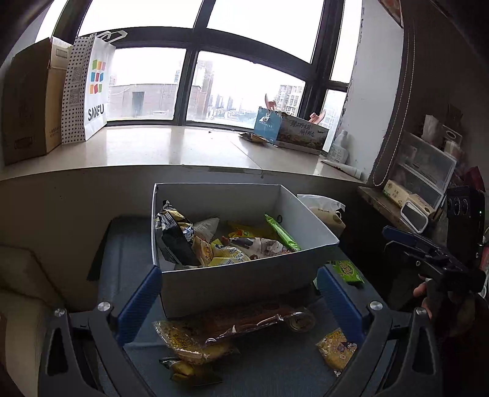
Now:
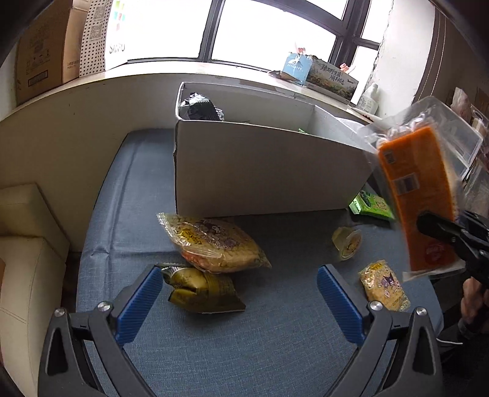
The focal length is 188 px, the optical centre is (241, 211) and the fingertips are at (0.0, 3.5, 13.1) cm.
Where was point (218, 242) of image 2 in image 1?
[199, 343]
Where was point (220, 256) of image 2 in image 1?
[201, 356]
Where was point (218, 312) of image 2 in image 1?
[203, 384]
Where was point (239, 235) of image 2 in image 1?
[214, 334]
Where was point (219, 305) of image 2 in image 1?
[204, 380]
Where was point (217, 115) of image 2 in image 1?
[187, 239]
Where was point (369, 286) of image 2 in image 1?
[326, 354]
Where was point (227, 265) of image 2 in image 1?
[206, 359]
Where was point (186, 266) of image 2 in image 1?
[179, 359]
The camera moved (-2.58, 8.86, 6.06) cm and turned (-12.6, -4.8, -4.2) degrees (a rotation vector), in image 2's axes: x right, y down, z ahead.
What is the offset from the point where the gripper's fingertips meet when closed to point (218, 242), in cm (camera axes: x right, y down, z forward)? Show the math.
In image 1: (199, 343)
Lens distortion: too large to triangulate
Estimated depth ~ 16.1 cm
Right of the camera = (x - centre x) * depth / focal length = (218 - 241) * 16.1 / 188 = -2.0 cm
Down from the camera = (y - centre y) * depth / focal length = (242 - 211) * 16.1 / 188 = 2.7 cm
From the fingertips = (right, down, depth) - fingertips = (-2.0, 2.7, 16.1) - (0.0, 3.5, 13.1) = (-2.0, -0.8, 3.0) cm
Would the fingertips close on that exact spot? no
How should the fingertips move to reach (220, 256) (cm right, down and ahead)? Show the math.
In image 1: (201, 356)
Lens distortion: too large to triangulate
Estimated depth ~ 14.3 cm
Right of the camera = (x - centre x) * depth / focal length = (220 - 241) * 14.3 / 188 = -1.6 cm
Down from the camera = (y - centre y) * depth / focal length = (256 - 211) * 14.3 / 188 = 3.4 cm
From the fingertips = (right, down, depth) - fingertips = (-1.6, 3.4, 14.3) - (0.0, 3.5, 13.1) = (-1.6, -0.1, 1.2) cm
Would the fingertips close on that exact spot? maybe
